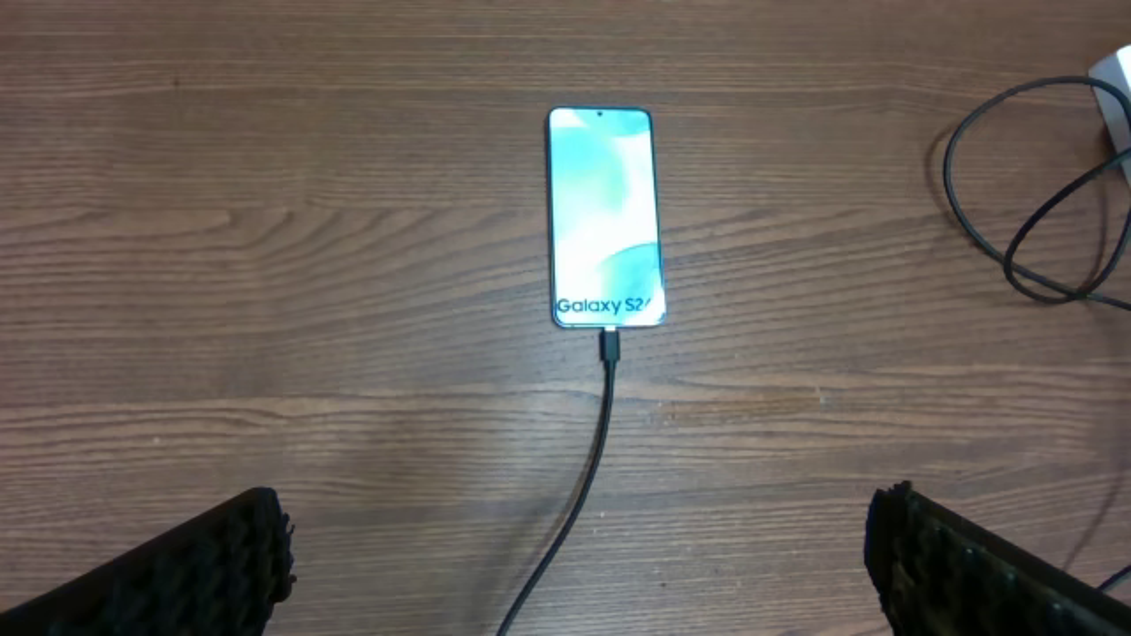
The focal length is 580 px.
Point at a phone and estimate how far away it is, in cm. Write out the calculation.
Location: (607, 262)
Endpoints: (603, 109), (609, 326)
Size in pixels = √((609 − 603)² + (326 − 109)²) = 217 px
Real size ≈ 15.7 cm
Depth = focal length × real size / size in pixels = 580 × 15.7 / 217 = 42.0 cm
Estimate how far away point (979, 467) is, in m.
0.400
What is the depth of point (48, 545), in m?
0.323
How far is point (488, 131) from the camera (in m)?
0.405
